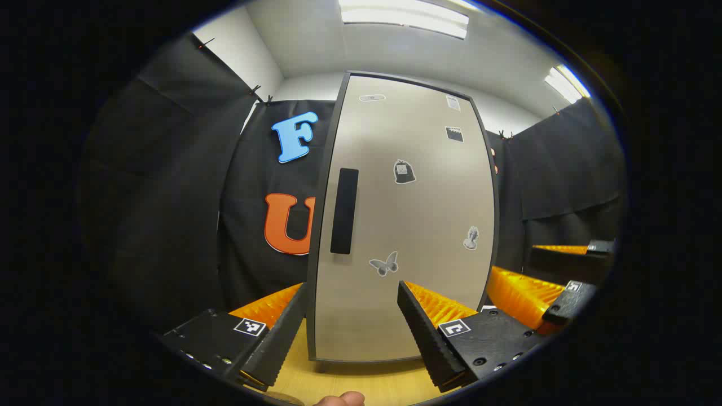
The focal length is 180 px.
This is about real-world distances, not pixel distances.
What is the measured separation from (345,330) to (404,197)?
30.9 cm

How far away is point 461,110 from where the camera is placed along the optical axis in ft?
1.223

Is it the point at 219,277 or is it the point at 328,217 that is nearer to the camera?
the point at 328,217

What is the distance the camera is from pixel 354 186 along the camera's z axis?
307 millimetres

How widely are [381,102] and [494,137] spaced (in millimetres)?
1035

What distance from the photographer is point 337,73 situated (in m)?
1.391

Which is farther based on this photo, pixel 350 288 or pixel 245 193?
pixel 245 193

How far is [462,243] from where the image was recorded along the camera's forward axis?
303mm

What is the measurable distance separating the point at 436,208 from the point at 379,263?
153 millimetres

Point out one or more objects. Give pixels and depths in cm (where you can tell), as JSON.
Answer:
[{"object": "shut cabinet door", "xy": [406, 225], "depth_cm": 30.4}, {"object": "light wooden tabletop", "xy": [361, 383]}, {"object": "butterfly", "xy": [383, 266], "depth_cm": 28.8}]

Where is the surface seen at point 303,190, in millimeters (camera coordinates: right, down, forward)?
(-255, -73, 801)

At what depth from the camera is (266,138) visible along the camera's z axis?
86.5 centimetres

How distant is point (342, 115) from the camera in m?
0.341

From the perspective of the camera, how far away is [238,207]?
746 millimetres

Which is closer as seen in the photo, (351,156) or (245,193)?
(351,156)

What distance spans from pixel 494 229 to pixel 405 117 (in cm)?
34.5

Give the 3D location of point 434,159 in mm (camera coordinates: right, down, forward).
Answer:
(152, -104, 333)

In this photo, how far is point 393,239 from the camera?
0.298 meters
